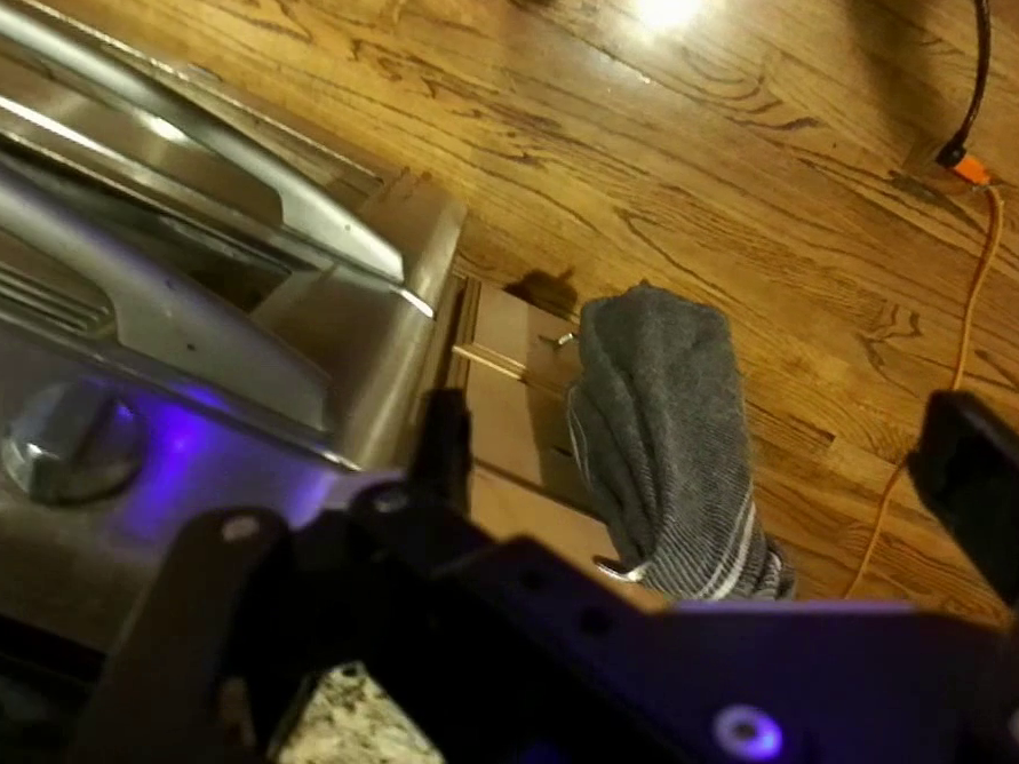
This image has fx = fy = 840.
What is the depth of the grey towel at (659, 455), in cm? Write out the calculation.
Physical span ≈ 12.4 cm
Edges: (583, 476), (746, 432)
Span in pixels = sqrt((746 - 583)^2 + (476 - 432)^2) = 169 px
Depth = focal length * physical span / span in pixels = 840 * 12.4 / 169 = 61.6 cm
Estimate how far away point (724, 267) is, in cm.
125.6
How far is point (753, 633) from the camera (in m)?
0.09
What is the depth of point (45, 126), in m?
0.61
